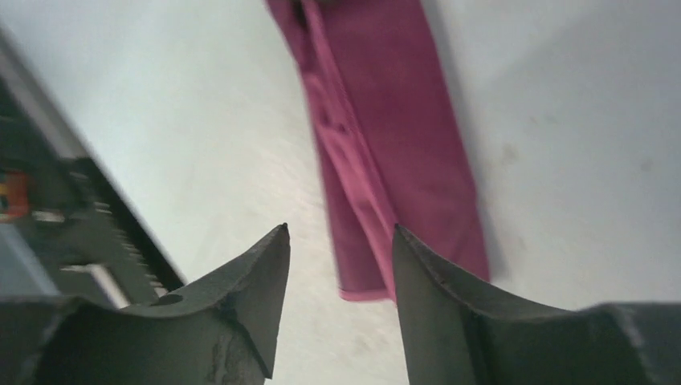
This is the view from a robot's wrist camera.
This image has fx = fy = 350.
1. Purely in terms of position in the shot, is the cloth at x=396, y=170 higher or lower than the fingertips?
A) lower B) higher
B) higher
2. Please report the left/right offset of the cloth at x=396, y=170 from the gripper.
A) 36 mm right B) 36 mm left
A) 36 mm right
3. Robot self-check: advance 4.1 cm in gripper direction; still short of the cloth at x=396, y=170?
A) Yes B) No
A) Yes
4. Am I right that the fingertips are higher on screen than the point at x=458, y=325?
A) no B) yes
B) yes
